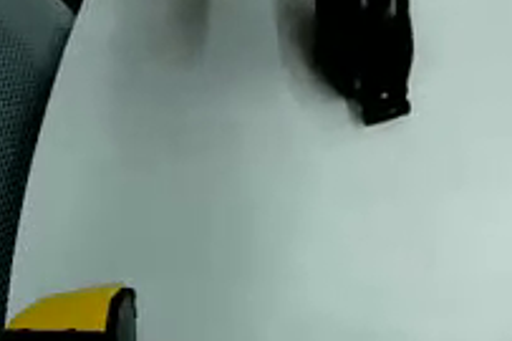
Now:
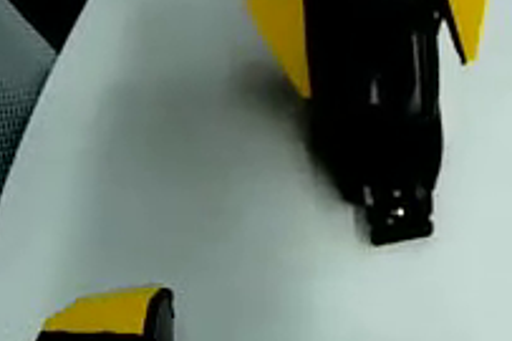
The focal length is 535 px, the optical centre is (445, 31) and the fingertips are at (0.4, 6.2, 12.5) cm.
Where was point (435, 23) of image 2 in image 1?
out of view
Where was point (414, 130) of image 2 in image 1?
[392, 29]
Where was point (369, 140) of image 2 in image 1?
[357, 38]
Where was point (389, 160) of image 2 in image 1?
[375, 59]
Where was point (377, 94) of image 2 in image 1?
out of view
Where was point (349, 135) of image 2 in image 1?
[341, 44]
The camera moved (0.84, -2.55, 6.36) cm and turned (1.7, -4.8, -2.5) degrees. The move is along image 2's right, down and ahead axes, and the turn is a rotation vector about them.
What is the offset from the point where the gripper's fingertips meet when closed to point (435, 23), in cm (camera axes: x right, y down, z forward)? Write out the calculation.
Match in image 1: out of view, so can't triangulate
Estimated depth ~ 18.5 cm
Right of the camera = (x - centre x) * depth / focal length = (435 - 445) * 18.5 / 535 = -0.3 cm
Down from the camera = (y - centre y) * depth / focal length = (23 - 31) * 18.5 / 535 = -0.3 cm
Offset = (right, down, depth) - fingertips = (-0.3, -0.3, 18.5) - (0.4, 6.2, 12.5) = (-0.7, -6.5, 6.0) cm
Would the fingertips close on that exact spot? no
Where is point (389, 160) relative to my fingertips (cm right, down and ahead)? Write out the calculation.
Match in image 1: (375, 59)
Lens distortion: small
With the camera's turn undone = (375, 59) rotated by (-1.7, 4.8, 2.5) degrees = (419, 73)
Disparity in y = 73 - 160 = -87 px
Pixels from centre = 73 - 31 = 42 px
Depth = (focal length * move down - pixels from centre * move ahead) / disparity = (535 * (-2.55) - 42 * 6.36) / (-87) = (-1364.25 - 267.12) / (-87) = -1631.37 / (-87) = 18.8 cm
Right of the camera = (x - centre x) * depth / focal length = (389 - 445) * 18.8 / 535 = -2.0 cm
Down from the camera = (y - centre y) * depth / focal length = (160 - 31) * 18.8 / 535 = 4.5 cm
Offset = (right, down, depth) - fingertips = (-2.0, 4.5, 18.8) - (0.4, 6.2, 12.5) = (-2.4, -1.7, 6.3) cm
Would the fingertips close on that exact spot? no
